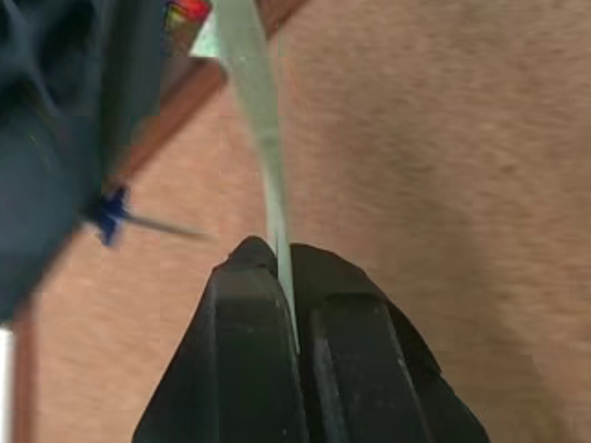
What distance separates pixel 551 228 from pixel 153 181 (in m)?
0.166

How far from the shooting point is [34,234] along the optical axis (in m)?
0.067

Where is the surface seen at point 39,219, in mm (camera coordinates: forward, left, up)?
(67, 24, 0)

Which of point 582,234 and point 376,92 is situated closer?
point 582,234

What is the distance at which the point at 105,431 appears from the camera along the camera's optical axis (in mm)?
241

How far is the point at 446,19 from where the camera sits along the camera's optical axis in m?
0.197

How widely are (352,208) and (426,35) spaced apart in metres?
0.052

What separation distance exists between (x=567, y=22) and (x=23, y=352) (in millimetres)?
247

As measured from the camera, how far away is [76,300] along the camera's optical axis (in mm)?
289

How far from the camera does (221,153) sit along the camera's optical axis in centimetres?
25.2

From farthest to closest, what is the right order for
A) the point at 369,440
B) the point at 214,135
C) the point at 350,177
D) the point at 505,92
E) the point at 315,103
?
1. the point at 214,135
2. the point at 315,103
3. the point at 350,177
4. the point at 505,92
5. the point at 369,440

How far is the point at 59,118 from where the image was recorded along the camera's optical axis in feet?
0.216

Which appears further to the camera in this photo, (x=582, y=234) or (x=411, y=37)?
(x=411, y=37)

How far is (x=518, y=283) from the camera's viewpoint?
15.5cm

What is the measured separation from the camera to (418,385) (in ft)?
0.233

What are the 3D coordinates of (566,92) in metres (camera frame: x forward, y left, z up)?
(0.164, -0.058, 0.028)

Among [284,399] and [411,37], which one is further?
[411,37]

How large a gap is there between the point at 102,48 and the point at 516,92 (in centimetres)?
12.8

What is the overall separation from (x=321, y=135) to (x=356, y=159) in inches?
0.77

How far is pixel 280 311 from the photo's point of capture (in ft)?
0.251

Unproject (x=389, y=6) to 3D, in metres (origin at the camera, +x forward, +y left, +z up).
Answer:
(0.216, -0.027, 0.063)

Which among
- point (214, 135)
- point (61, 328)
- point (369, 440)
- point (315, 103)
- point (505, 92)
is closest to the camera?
point (369, 440)

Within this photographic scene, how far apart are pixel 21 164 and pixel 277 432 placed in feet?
0.113
